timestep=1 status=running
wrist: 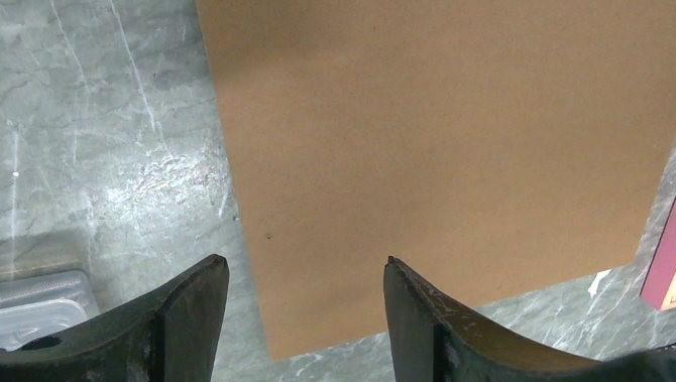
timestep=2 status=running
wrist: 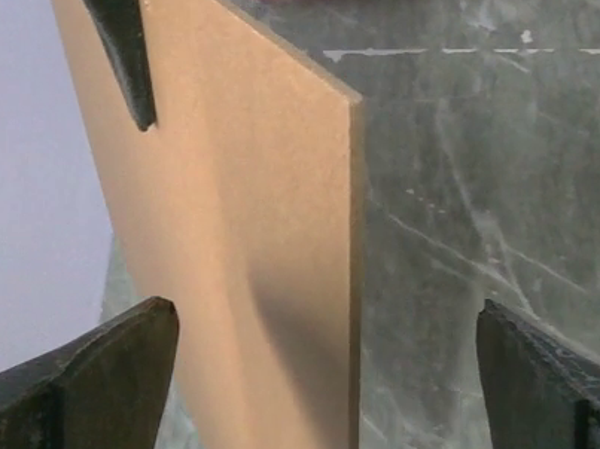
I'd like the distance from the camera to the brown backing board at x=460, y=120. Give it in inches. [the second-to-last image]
10.1 inches
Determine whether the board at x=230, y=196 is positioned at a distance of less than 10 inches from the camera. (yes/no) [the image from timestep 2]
yes
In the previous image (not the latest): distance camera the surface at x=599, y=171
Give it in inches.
12.1 inches
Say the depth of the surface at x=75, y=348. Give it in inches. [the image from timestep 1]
2.7 inches
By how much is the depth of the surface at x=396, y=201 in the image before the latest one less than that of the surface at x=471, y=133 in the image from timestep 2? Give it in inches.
5.9 inches
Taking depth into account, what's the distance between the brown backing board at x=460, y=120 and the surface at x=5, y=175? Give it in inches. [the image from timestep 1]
9.4 inches
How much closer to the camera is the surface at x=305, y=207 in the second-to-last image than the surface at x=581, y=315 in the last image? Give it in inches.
4.3 inches
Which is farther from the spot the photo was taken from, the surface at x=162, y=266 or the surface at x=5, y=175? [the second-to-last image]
the surface at x=162, y=266
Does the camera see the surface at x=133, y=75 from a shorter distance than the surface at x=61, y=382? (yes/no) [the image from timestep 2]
no
